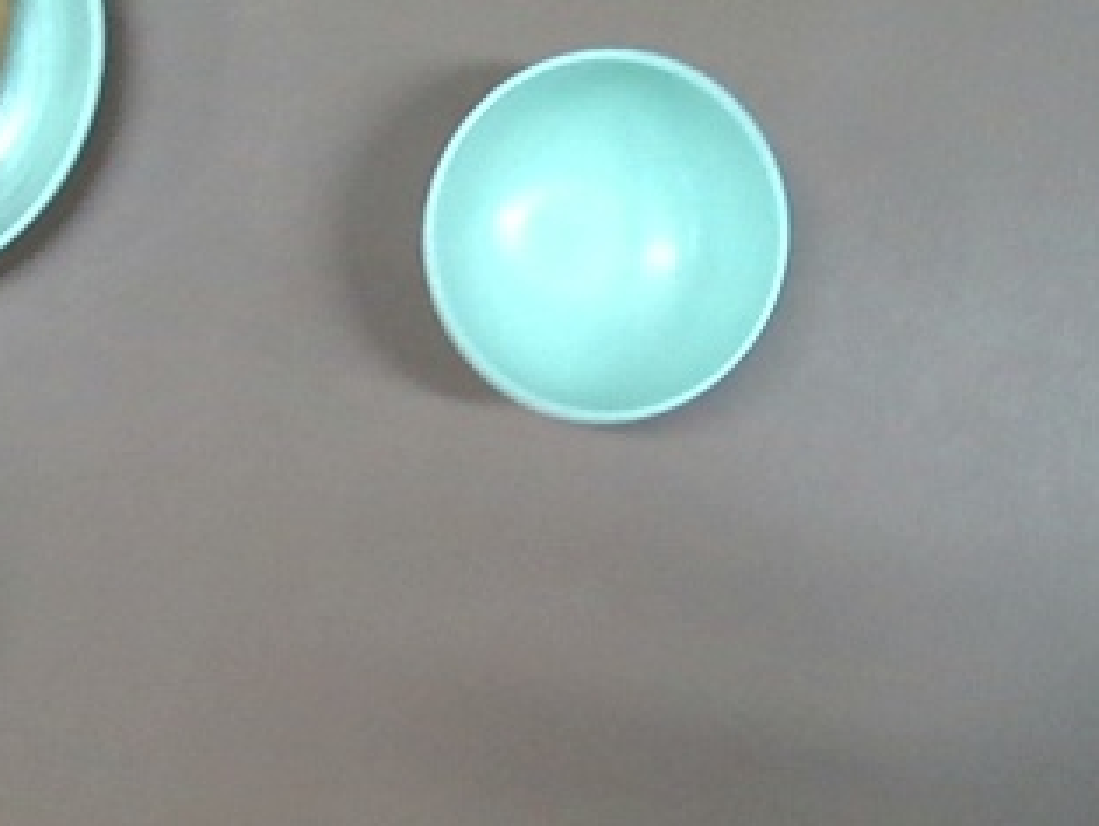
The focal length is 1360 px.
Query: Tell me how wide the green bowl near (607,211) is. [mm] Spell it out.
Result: one hundred thirty-five millimetres
